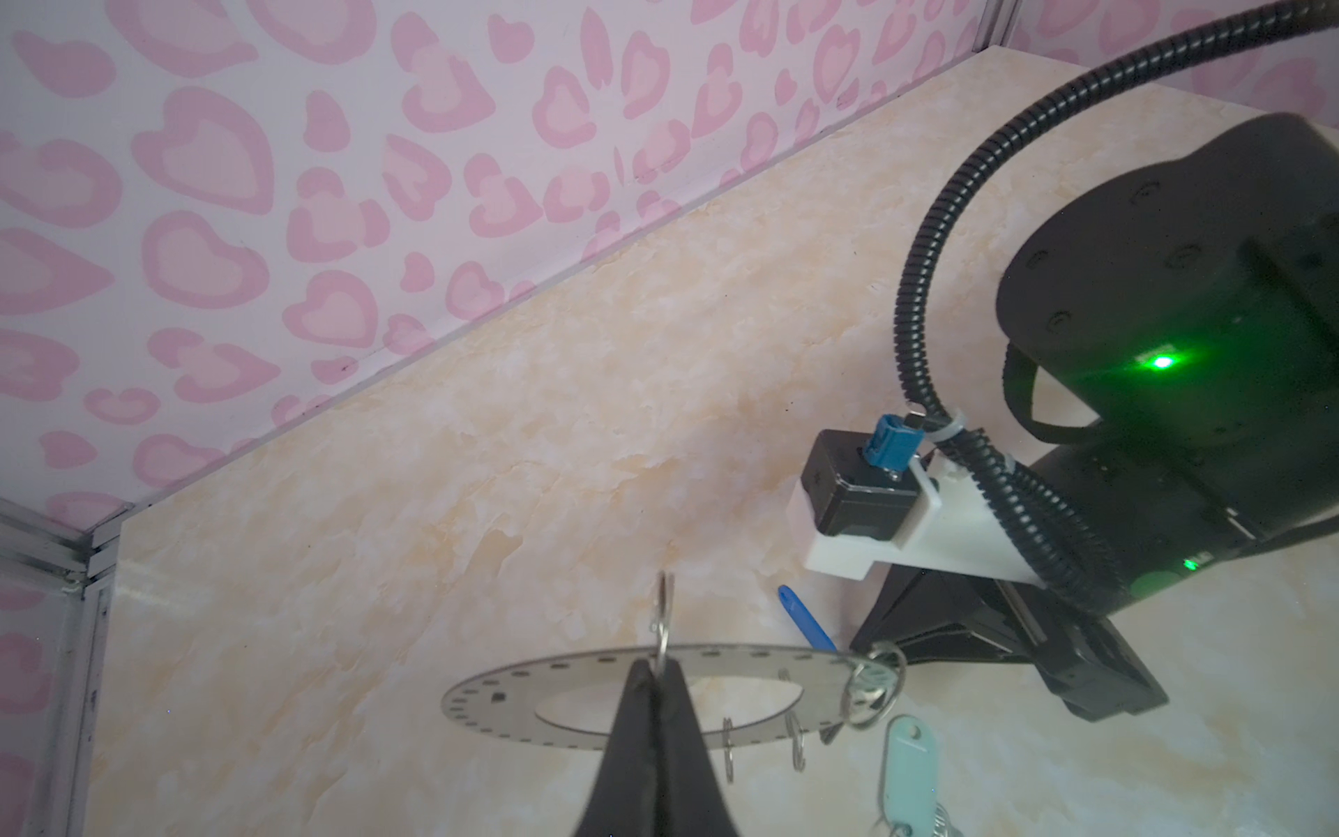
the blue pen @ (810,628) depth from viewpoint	27 cm
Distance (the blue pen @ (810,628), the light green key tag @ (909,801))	8 cm
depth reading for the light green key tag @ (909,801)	22 cm
